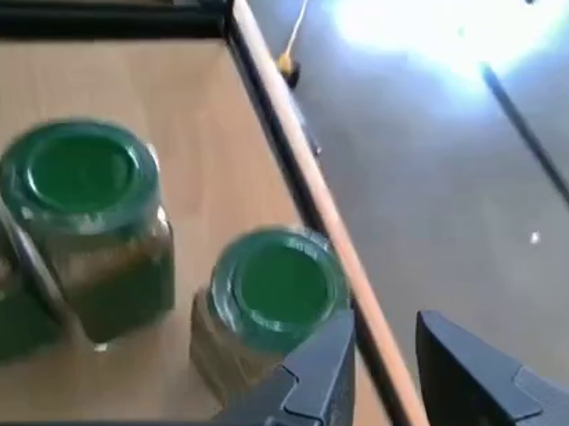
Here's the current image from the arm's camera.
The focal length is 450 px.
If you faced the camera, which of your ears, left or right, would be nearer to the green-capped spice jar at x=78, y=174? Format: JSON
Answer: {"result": "right"}
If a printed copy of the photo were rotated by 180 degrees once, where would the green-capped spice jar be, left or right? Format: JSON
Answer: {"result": "right"}
